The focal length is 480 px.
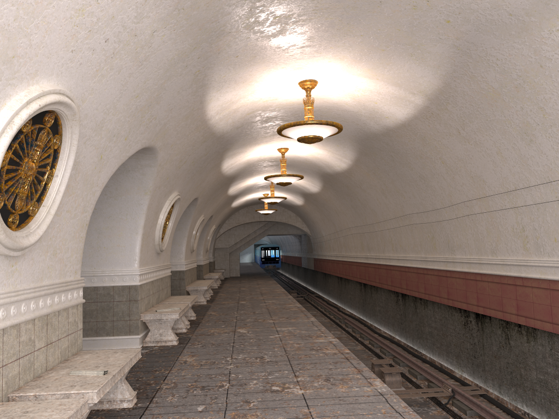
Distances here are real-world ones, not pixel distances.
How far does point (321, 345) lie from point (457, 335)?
3.37 metres

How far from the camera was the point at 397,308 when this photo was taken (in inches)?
506

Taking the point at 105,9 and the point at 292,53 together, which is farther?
the point at 292,53

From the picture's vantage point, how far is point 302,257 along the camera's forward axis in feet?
107

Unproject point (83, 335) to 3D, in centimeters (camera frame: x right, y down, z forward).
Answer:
(-304, 195, 751)

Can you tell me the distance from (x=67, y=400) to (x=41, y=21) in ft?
7.84

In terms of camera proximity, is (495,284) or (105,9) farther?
(495,284)

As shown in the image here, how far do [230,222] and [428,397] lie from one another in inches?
748

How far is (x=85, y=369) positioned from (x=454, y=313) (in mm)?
7311

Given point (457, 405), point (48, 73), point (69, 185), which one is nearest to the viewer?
point (48, 73)

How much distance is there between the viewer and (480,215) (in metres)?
7.82

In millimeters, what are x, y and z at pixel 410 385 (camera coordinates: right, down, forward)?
(2443, 3276, 9007)

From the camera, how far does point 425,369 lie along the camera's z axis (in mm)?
8899

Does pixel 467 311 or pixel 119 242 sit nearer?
pixel 119 242

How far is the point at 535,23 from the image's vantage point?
4504 mm

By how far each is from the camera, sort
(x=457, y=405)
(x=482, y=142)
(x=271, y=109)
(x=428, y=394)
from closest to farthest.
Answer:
1. (x=482, y=142)
2. (x=457, y=405)
3. (x=428, y=394)
4. (x=271, y=109)

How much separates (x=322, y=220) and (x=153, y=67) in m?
16.9

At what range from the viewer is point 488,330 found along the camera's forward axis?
8029mm

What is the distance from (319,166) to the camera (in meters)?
13.8

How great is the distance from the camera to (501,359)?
7.64 m

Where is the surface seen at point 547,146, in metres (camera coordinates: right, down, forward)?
(3.12, -0.74, 5.65)

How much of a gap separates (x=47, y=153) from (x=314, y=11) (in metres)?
3.14

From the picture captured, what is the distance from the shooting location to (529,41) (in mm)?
4743
